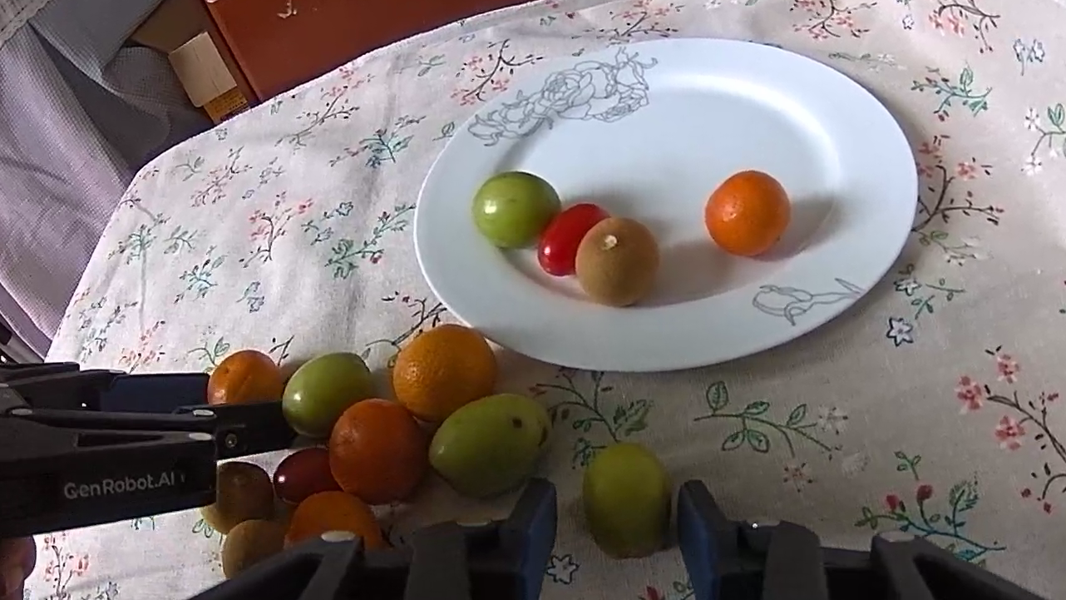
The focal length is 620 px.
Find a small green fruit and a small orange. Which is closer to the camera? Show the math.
Small green fruit: pixel (624, 498), depth ≈ 15.5 cm
Small orange: pixel (747, 212), depth ≈ 19.6 cm
Depths: 15.5 < 19.6
Answer: small green fruit
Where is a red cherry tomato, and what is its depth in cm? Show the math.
Location: (570, 236)
Edges: (547, 273), (586, 203)
Apparent span = √((586 - 547)² + (273 - 203)²) = 80 px
Physical span ≈ 2.9 cm
Depth = focal length · physical span / apparent span = 620 · 2.9 / 80 = 22.5 cm
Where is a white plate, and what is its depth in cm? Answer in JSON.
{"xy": [787, 122], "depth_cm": 25.3}
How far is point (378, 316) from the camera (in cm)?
23.9
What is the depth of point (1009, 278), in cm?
18.4
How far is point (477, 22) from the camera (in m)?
0.360
